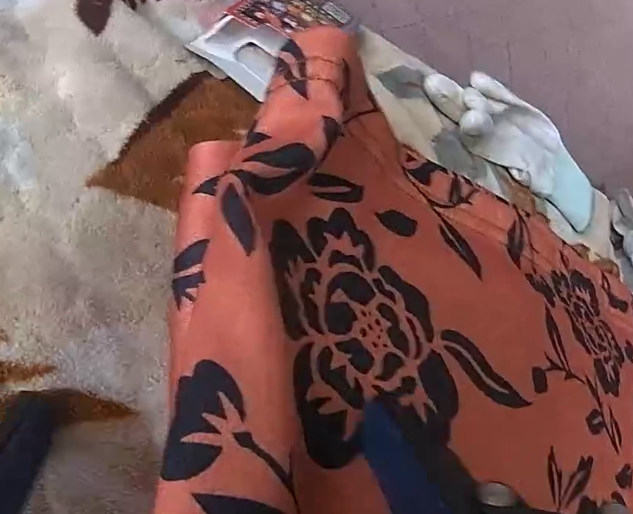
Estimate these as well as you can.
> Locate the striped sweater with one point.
I'd need a view that shows the striped sweater, and this one doesn't.
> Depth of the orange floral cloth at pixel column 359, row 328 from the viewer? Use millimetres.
140 mm
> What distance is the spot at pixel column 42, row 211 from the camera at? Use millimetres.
129 mm
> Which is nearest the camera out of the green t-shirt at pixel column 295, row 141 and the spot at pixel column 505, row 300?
I can't spot any green t-shirt.
